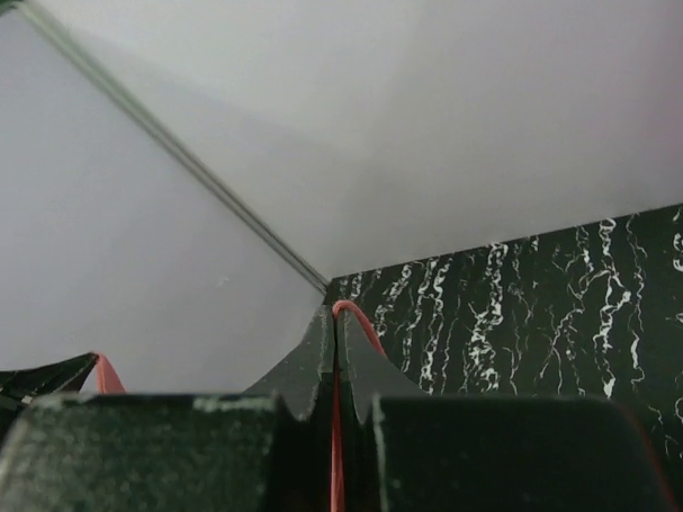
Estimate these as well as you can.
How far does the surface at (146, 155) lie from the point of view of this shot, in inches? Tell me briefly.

The surface at (146, 155) sits 39in from the camera.

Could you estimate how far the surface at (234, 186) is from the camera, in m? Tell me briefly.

In camera coordinates, the surface at (234, 186) has a depth of 1.09m.

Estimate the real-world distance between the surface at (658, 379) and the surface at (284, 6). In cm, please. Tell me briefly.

The vector from the surface at (658, 379) to the surface at (284, 6) has a length of 79cm.

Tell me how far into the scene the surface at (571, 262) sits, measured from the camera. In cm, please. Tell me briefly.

The z-distance from the camera to the surface at (571, 262) is 82cm.

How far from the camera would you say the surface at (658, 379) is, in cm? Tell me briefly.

The surface at (658, 379) lies at roughly 61cm from the camera.

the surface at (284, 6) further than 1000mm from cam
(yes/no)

No.

